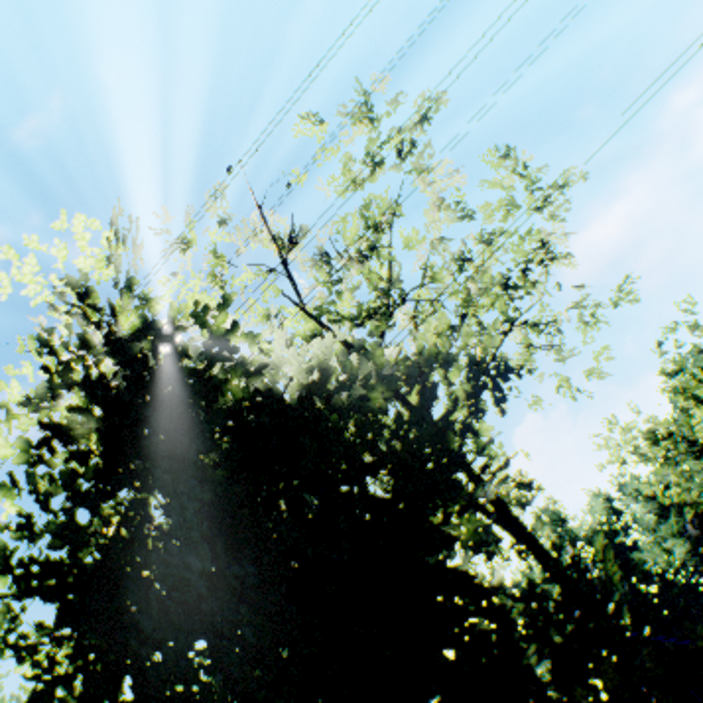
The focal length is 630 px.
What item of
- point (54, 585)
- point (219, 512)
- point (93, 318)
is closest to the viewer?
point (54, 585)

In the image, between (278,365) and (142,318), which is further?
(278,365)

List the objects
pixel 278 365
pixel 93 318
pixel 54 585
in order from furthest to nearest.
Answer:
pixel 278 365
pixel 93 318
pixel 54 585

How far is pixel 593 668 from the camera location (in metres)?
3.12

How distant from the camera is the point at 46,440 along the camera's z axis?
11.9 feet

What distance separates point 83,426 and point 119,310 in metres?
0.88

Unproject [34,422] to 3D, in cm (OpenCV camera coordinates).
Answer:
(-218, 48, 406)

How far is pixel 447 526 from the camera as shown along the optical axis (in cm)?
358

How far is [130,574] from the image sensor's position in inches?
97.4

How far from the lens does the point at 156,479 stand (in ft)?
13.0

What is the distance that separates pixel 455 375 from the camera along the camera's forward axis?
416cm

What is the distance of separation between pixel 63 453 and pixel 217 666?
2.00 m

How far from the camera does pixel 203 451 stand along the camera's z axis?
137 inches

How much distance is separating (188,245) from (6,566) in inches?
704

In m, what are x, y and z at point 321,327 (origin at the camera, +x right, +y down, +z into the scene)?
(-1.10, -0.83, 21.30)

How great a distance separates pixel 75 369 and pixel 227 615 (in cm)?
209

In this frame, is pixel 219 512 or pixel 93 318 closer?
pixel 219 512

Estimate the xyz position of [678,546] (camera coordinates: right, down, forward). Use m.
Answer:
(39.31, 23.78, 85.00)

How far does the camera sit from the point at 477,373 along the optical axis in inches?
128

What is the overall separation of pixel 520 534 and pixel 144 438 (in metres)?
19.3

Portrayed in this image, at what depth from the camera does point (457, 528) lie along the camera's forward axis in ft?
12.0

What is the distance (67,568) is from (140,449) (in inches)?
35.1
